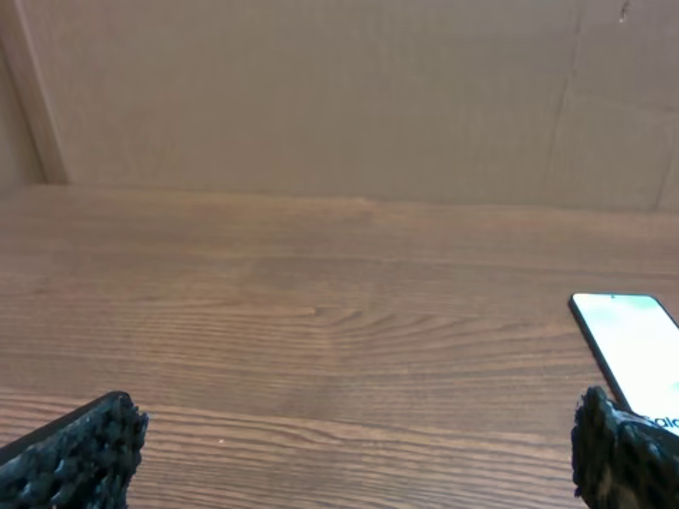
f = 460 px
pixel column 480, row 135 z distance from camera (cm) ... 57.0
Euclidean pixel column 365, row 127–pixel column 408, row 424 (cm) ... 40.0
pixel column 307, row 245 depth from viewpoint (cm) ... 52.0
